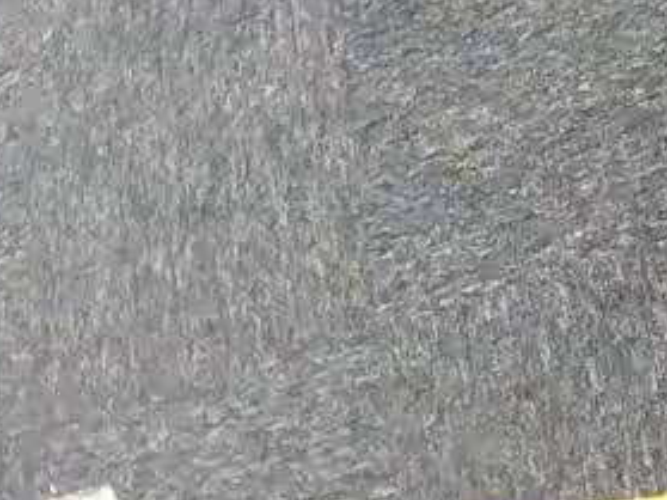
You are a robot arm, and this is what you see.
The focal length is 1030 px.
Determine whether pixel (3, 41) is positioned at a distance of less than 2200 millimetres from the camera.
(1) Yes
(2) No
(1)
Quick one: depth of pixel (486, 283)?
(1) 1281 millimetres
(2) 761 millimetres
(2)
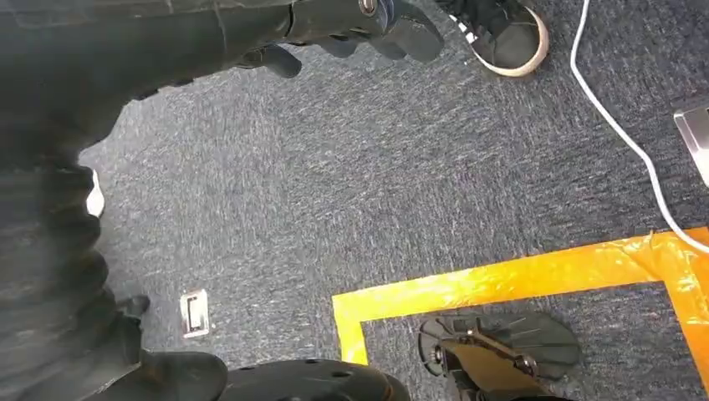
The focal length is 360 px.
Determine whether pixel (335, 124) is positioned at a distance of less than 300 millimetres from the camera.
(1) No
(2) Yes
(1)
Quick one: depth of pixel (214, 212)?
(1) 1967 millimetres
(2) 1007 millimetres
(2)
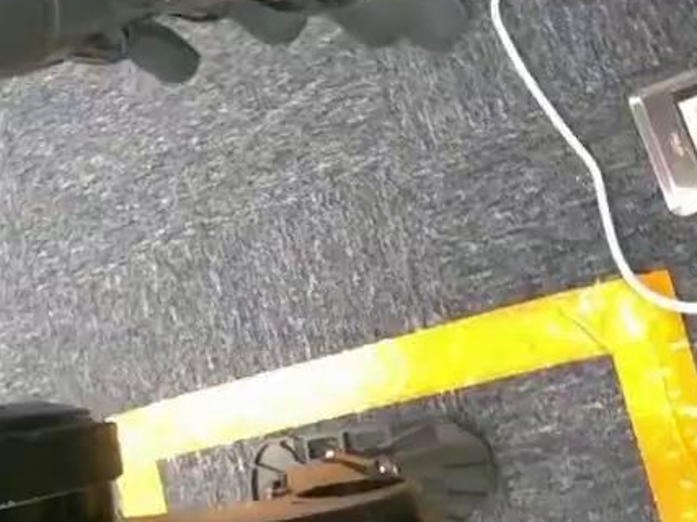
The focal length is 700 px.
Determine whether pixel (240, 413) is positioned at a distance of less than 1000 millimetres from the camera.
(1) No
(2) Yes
(2)
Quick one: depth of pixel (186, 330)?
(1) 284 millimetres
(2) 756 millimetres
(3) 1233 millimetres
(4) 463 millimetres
(2)
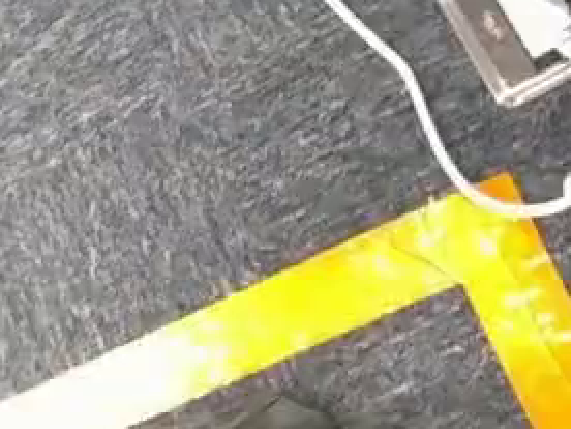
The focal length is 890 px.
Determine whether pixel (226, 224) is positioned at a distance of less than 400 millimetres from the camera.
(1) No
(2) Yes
(1)
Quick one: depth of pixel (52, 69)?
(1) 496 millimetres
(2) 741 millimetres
(2)
